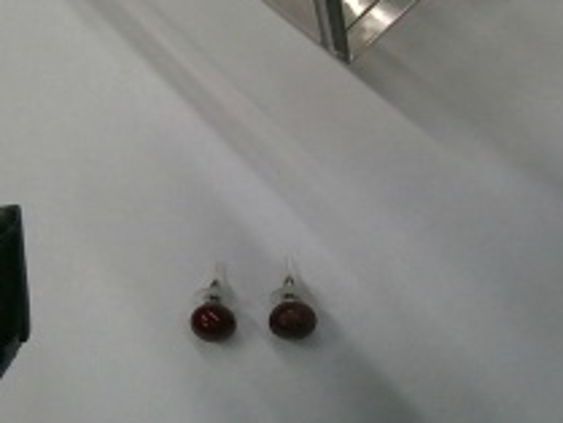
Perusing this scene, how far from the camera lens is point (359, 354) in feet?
0.471

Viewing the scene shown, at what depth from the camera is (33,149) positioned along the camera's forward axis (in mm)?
177

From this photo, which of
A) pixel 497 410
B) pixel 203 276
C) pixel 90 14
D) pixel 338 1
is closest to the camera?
pixel 338 1

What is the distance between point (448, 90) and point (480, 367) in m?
0.074

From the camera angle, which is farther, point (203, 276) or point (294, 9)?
point (203, 276)

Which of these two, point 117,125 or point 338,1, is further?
point 117,125

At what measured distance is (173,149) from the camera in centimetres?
17.0

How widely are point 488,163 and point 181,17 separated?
0.105m

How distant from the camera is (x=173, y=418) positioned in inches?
5.70

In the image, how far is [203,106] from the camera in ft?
0.569

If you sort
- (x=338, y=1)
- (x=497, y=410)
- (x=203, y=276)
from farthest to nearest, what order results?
1. (x=203, y=276)
2. (x=497, y=410)
3. (x=338, y=1)

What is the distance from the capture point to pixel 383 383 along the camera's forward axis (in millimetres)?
141

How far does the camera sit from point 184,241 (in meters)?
0.160

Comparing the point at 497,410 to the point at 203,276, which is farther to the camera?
the point at 203,276

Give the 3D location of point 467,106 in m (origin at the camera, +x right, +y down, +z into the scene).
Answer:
(0.050, -0.029, 0.161)

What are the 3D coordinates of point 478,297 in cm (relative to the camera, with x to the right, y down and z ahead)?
(4.7, 2.0, 14.4)

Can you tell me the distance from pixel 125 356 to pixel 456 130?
0.348 ft

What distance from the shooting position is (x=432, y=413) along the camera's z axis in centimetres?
13.7

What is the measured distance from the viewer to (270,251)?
0.510ft

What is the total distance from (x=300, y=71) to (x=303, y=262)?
5.8cm

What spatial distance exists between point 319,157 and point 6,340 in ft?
0.335

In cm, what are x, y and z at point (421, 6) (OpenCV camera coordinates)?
(4.2, -6.1, 17.4)

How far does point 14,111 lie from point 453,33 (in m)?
0.138
